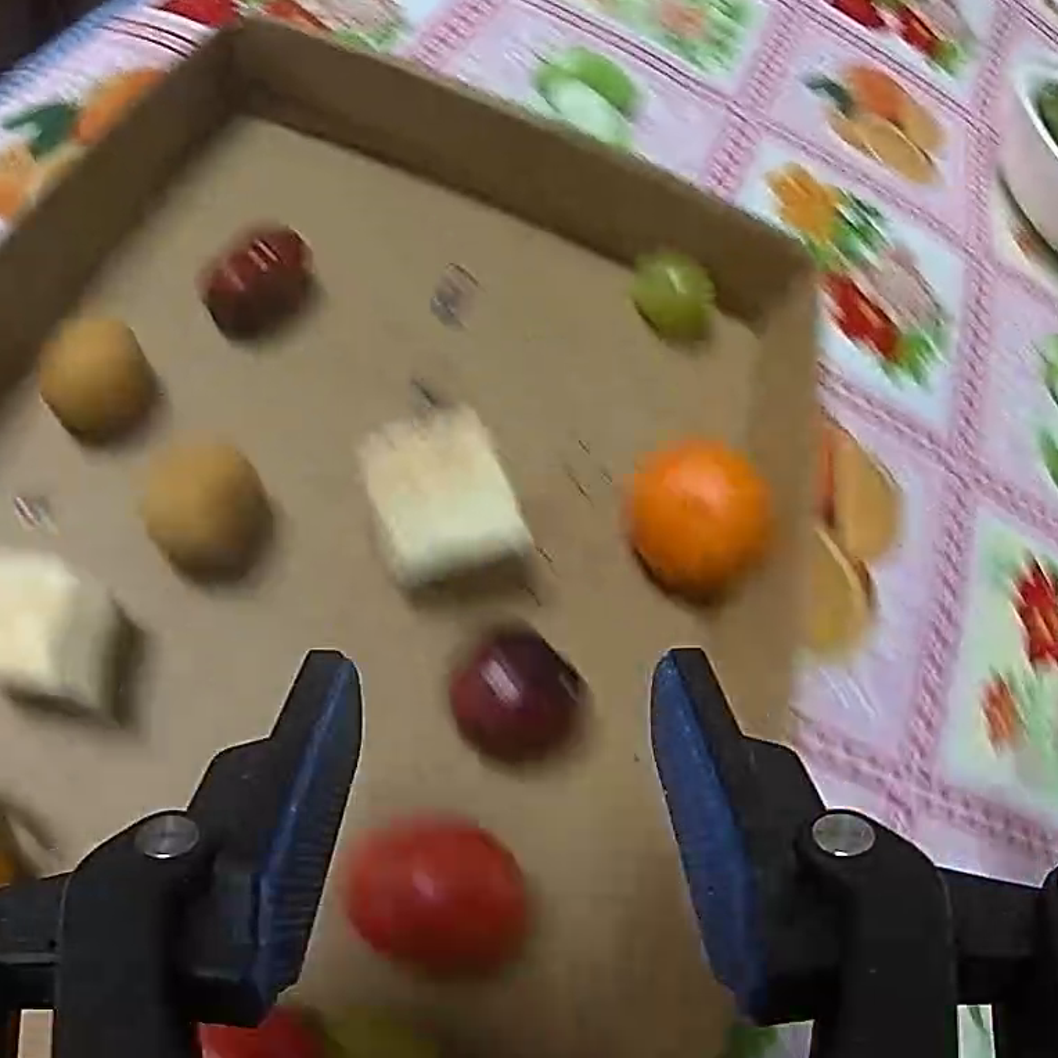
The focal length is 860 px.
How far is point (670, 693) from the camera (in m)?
0.11
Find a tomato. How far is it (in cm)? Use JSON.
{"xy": [439, 895], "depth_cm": 14.1}
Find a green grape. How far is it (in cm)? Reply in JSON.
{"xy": [672, 292], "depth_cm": 25.5}
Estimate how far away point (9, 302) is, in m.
0.19
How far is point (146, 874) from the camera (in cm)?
7.0
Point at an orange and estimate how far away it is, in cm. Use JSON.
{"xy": [700, 514], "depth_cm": 19.9}
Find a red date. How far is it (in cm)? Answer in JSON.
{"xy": [259, 279], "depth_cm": 21.3}
